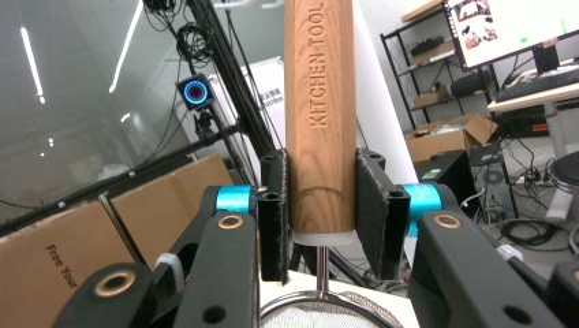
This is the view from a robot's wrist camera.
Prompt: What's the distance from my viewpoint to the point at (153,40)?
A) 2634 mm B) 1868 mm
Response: A

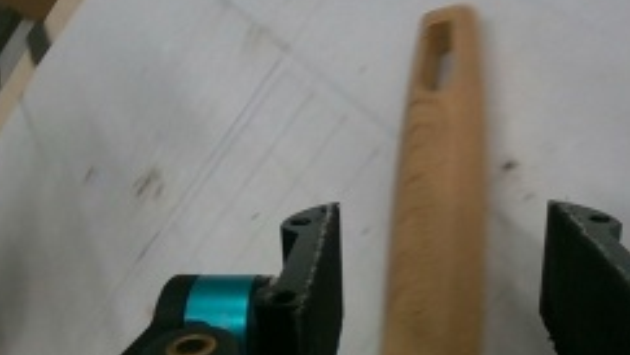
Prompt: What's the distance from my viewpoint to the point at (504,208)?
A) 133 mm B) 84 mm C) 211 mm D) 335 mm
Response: A

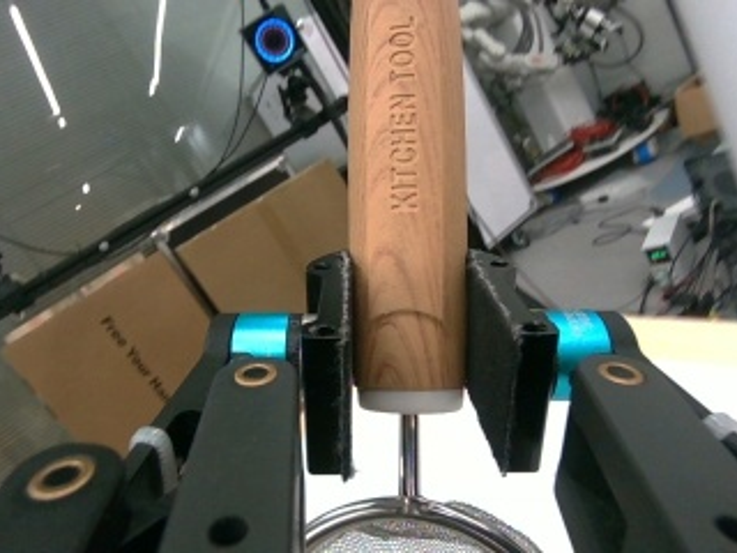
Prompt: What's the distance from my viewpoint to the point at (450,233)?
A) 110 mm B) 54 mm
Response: A

